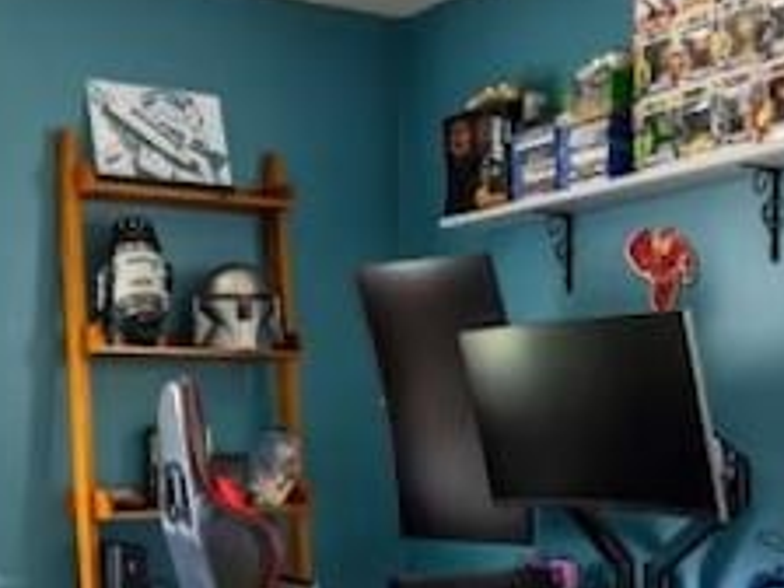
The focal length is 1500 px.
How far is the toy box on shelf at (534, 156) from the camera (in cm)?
350.0
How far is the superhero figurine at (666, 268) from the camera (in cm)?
327.7
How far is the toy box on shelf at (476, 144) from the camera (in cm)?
371.1
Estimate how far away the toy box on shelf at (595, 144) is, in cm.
331.4
